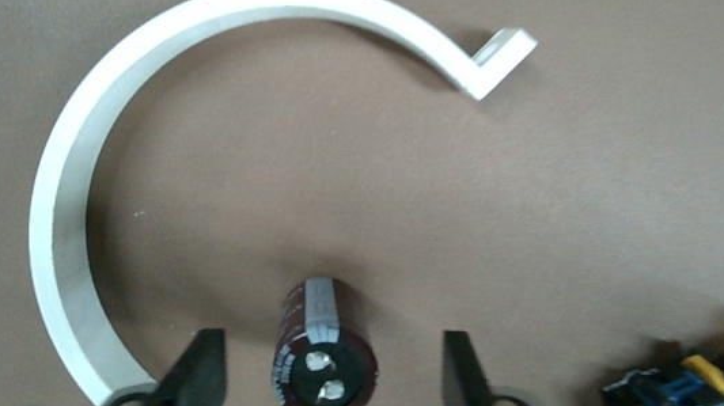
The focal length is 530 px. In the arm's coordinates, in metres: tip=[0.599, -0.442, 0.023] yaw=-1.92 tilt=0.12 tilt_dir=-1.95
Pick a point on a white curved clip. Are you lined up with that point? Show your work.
White curved clip: pixel (98, 106)
Where the gripper would land: (332, 373)
Error right in the picture ≈ -0.066 m
Error up in the picture ≈ 0.085 m
Picture right, in the arm's axes = (cos(yaw), sin(yaw)) = (cos(-1.92), sin(-1.92)) = (-0.342, -0.940)
Picture up, in the arm's axes = (-sin(yaw), cos(yaw)) = (0.940, -0.342)
Move = error right · picture right + error up · picture up = -0.066 · (-0.342, -0.940) + 0.085 · (0.940, -0.342) = (0.102, 0.033) m
New position = tip + move = (0.599, -0.442) + (0.102, 0.033) = (0.701, -0.409) m
Distance to move = √(0.102² + 0.033²) = 0.107 m
Lined up (within 0.02 m)? 0.107 ≥ 0.02, so no
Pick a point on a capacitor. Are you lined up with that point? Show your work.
Capacitor: pixel (323, 353)
Where the gripper would land: (332, 373)
Error right in the picture ≈ -0.003 m
Error up in the picture ≈ 0.017 m
Picture right, in the arm's axes = (cos(yaw), sin(yaw)) = (cos(-1.92), sin(-1.92)) = (-0.342, -0.940)
Picture up, in the arm's axes = (-sin(yaw), cos(yaw)) = (0.940, -0.342)
Move = error right · picture right + error up · picture up = -0.003 · (-0.342, -0.940) + 0.017 · (0.940, -0.342) = (0.017, -0.003) m
New position = tip + move = (0.599, -0.442) + (0.017, -0.003) = (0.616, -0.445) m
Distance to move = √(0.017² + (-0.003)²) = 0.017 m
Lined up (within 0.02 m)? 0.017 < 0.02, so yes
